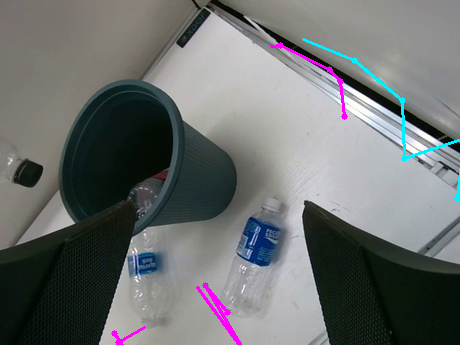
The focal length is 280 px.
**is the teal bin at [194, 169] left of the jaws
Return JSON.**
{"estimate": true}

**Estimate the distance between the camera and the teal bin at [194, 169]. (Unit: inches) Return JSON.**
{"estimate_in": 15.8}

